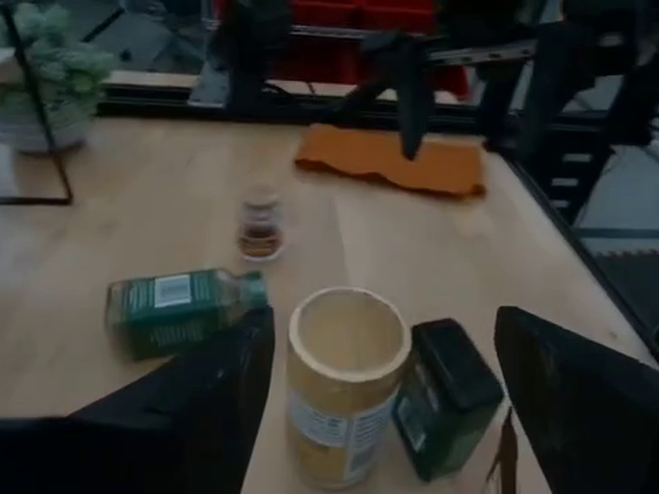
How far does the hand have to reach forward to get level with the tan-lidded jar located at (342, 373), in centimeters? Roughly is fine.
6 centimeters.
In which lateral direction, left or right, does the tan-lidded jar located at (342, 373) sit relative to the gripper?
Left, no doubt.
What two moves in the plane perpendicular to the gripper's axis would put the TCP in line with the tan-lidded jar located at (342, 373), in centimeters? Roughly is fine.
Move the gripper 1 centimeter to the left and 6 centimeters down.
